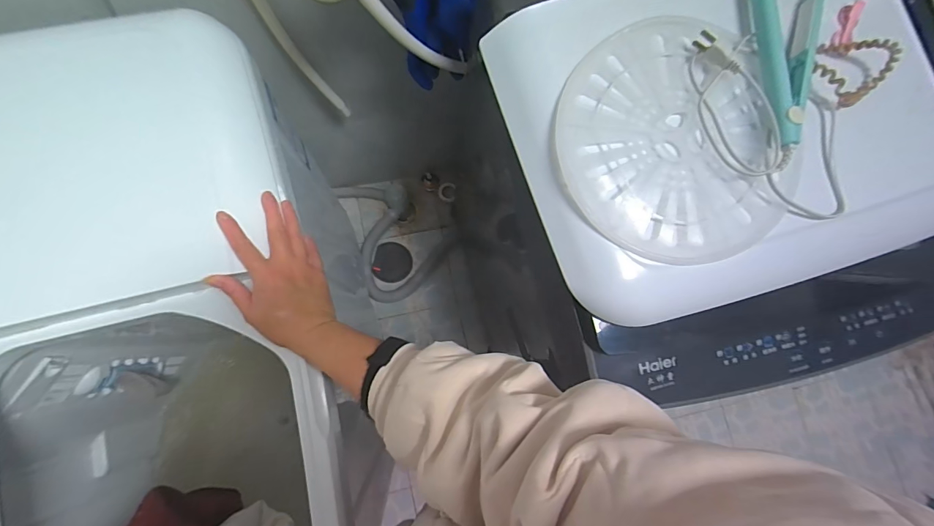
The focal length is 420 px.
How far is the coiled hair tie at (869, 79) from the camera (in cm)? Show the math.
Endpoints: (815, 63), (898, 62)
Real size ≈ 7.8 cm
Size in the image = √((898 − 815)² + (63 − 62)²) = 83 px
Distance = focal length × real size ÷ size in the image = 420 × 7.8 ÷ 83 = 39.5 cm
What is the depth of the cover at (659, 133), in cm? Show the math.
Endpoints: (667, 15), (667, 264)
Real size ≈ 22.8 cm
Size in the image = 264 − 15 = 249 px
Distance = focal length × real size ÷ size in the image = 420 × 22.8 ÷ 249 = 38.5 cm
